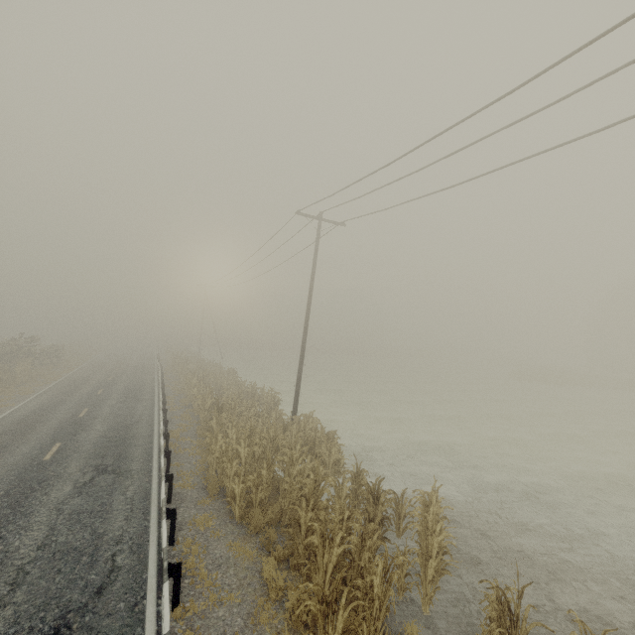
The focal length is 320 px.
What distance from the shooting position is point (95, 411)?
18.1m

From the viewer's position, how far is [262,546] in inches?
324

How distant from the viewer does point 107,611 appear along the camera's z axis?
591 cm

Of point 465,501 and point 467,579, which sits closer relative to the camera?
point 467,579

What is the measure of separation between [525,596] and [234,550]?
23.1 feet

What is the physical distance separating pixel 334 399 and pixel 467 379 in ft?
92.4

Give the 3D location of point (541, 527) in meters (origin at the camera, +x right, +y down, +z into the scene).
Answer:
(7.28, 6.83, 10.34)

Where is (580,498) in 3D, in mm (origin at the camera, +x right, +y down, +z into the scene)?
(10449, 7182, 12594)

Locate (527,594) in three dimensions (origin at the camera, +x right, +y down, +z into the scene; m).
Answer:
(4.98, 6.58, 7.53)

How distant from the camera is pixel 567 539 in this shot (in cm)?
979

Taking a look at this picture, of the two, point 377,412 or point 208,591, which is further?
point 377,412

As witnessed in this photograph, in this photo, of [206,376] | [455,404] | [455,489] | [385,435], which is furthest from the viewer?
[455,404]

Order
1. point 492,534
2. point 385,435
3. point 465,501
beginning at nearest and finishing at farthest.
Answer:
point 492,534
point 465,501
point 385,435

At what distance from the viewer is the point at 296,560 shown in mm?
7594

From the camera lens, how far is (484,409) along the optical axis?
2916cm

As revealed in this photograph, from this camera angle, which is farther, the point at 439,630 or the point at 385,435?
the point at 385,435

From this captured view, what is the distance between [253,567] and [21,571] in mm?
4773

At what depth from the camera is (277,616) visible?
6246 millimetres

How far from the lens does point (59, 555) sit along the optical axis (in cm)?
715

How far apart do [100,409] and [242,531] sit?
47.3 ft

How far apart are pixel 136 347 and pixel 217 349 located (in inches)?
768
